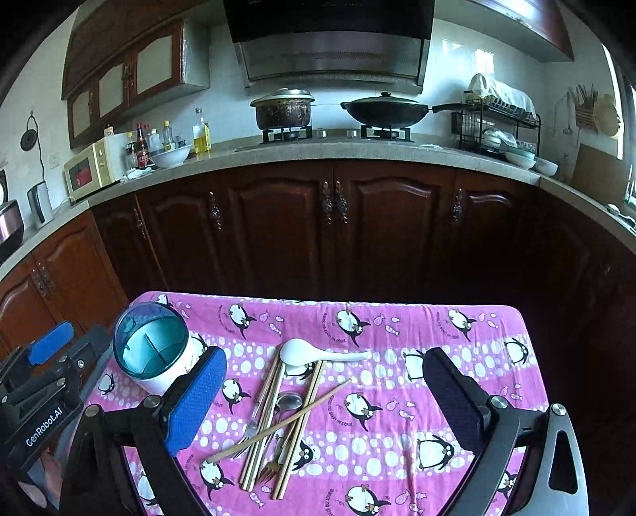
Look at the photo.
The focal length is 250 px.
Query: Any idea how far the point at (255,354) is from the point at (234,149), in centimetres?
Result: 75.1 centimetres.
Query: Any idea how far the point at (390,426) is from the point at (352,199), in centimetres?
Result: 65.5 centimetres.
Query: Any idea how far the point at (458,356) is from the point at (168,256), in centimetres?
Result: 109.3 centimetres.
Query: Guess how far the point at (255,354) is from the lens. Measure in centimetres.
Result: 39.5 centimetres.
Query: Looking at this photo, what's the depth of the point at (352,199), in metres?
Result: 0.747 metres.
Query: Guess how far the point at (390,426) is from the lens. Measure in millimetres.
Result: 283 millimetres.
